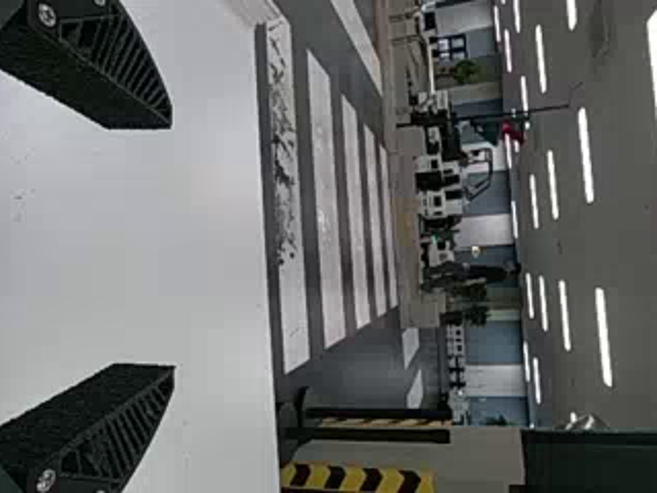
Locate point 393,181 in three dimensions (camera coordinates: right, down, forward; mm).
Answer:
(982, -983, 6742)

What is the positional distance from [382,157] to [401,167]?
3.509ft

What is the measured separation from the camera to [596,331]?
239.35 inches

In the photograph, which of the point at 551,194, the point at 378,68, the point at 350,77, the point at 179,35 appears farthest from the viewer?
the point at 551,194

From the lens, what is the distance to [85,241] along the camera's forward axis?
0.365 meters

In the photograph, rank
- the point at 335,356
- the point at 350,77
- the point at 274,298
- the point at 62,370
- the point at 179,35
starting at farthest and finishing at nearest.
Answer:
the point at 350,77
the point at 335,356
the point at 274,298
the point at 179,35
the point at 62,370

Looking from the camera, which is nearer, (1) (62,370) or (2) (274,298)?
(1) (62,370)

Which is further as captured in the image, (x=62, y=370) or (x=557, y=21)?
(x=557, y=21)

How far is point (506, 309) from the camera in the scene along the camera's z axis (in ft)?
44.955

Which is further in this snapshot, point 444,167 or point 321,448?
point 444,167

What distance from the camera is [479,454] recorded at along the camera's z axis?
7.961ft

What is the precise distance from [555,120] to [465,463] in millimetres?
6895

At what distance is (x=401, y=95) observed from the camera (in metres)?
7.618

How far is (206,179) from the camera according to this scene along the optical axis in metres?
0.543

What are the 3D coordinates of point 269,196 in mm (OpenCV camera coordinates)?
(-329, -285, 2525)

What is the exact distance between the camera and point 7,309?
0.301 meters

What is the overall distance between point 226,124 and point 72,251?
0.305m

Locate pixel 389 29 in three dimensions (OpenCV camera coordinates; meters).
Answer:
(0.907, -3.245, 6.610)

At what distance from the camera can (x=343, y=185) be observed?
405.4 centimetres

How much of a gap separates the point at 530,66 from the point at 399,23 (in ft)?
12.181

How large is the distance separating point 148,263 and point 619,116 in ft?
18.147

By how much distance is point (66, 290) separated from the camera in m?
0.346

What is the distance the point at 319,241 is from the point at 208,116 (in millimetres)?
2746
